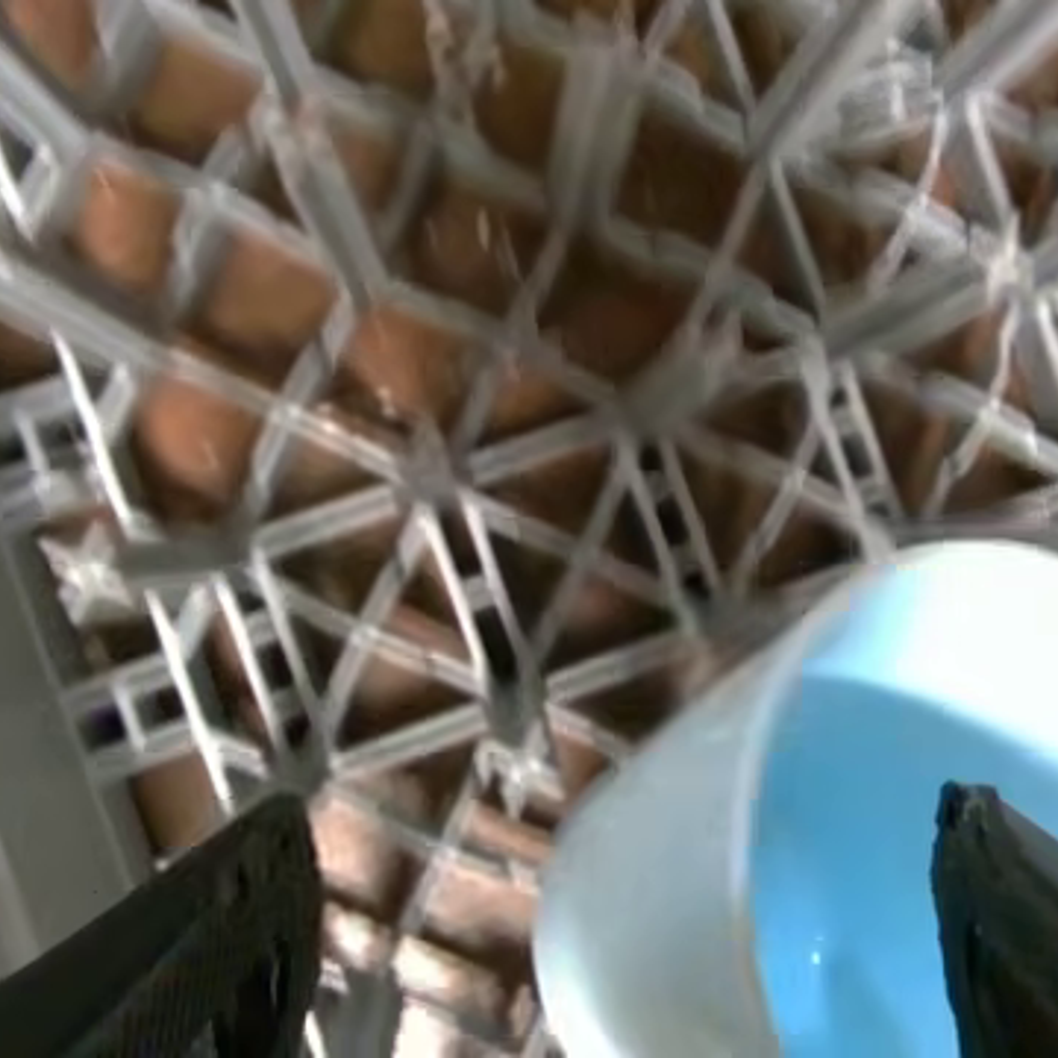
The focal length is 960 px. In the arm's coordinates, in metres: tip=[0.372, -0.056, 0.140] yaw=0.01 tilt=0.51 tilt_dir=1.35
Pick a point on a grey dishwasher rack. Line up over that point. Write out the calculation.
Grey dishwasher rack: at (409, 442)
Going straight down, the gripper lands at: (536, 705)
Gap right in the picture: about -0.031 m
Gap up in the picture: about 0.063 m
Picture right, in the arm's axes = (cos(yaw), sin(yaw)) = (cos(0.01), sin(0.01)) = (1.000, 0.010)
Picture up, in the arm's axes = (-sin(yaw), cos(yaw)) = (-0.010, 1.000)
Move = gap right * picture right + gap up * picture up = -0.031 * (1.000, 0.010) + 0.063 * (-0.010, 1.000) = (-0.032, 0.063) m
New position = tip + move = (0.372, -0.056) + (-0.032, 0.063) = (0.340, 0.007) m
Distance to move = sqrt((-0.032)^2 + 0.063^2) = 0.071 m
Lined up before moving (within 0.02 m)? 0.071 >= 0.02, so no
